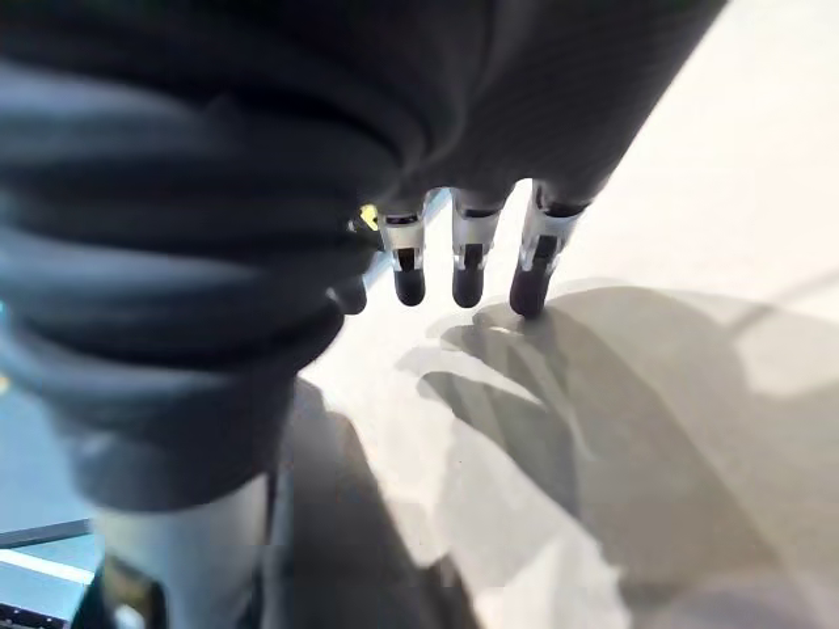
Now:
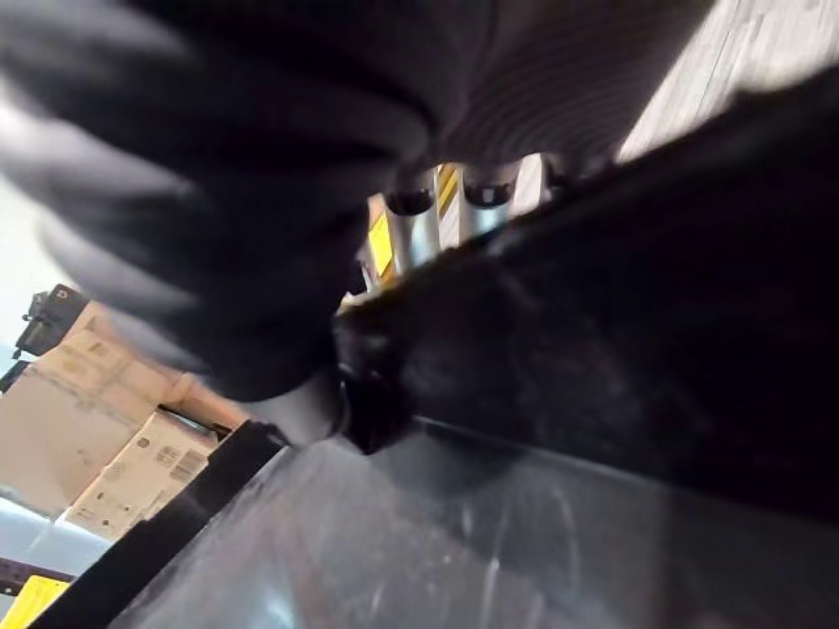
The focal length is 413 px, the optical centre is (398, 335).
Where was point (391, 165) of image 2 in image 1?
on the gripper
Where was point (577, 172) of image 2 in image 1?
on the gripper
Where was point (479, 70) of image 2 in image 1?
on the gripper
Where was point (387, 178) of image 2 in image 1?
on the gripper
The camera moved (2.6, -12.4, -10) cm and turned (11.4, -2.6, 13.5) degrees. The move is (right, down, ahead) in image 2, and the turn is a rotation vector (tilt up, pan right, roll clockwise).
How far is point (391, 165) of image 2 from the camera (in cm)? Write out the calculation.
In image 1: it moves with the camera, so can't triangulate
Depth ≈ 6.5 cm
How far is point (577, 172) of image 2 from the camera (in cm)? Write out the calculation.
In image 1: it moves with the camera, so can't triangulate
Depth ≈ 9.2 cm
